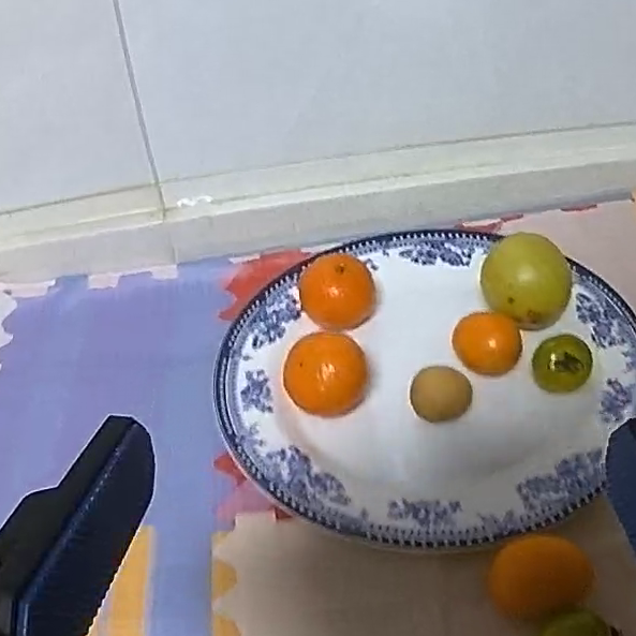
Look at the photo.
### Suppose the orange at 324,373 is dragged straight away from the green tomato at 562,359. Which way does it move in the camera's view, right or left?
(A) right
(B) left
(B) left

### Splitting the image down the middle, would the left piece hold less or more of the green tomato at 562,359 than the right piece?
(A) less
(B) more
(A) less

